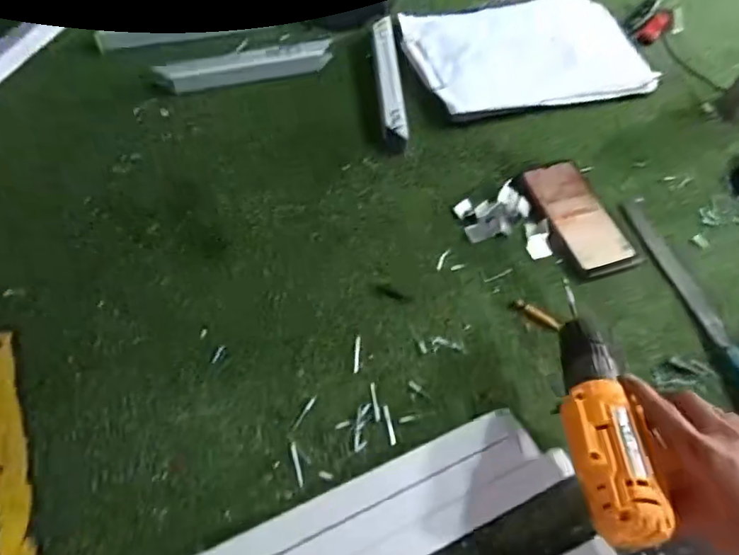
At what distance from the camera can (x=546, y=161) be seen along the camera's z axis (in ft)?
2.26

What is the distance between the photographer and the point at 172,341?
545 millimetres

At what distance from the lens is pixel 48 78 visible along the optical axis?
729 mm

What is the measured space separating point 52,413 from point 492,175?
535 millimetres

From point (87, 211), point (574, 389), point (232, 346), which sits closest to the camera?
point (574, 389)

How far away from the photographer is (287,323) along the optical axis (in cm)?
56.5

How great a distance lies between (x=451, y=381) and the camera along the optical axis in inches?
21.31

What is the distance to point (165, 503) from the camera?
472 mm

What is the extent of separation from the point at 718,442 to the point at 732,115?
0.57 metres

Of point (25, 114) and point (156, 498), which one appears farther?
point (25, 114)

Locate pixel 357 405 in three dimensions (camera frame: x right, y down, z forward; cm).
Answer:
(-1.1, 12.2, 52.1)

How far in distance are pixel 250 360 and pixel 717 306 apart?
498 mm

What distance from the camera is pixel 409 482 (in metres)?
0.47

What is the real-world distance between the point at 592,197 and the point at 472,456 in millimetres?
356

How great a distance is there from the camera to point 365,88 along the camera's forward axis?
762 millimetres

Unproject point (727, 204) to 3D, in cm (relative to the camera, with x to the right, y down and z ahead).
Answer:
(43.6, -8.9, 66.5)

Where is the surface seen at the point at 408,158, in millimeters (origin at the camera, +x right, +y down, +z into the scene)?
(50, -150, 689)

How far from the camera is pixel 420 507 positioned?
0.46 meters

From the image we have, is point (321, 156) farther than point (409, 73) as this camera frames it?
No

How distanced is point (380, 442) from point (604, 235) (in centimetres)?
35.4

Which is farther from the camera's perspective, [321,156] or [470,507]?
[321,156]

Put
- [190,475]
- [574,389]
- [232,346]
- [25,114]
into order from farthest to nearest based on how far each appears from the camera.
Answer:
[25,114]
[232,346]
[190,475]
[574,389]

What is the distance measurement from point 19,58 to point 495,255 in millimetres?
659
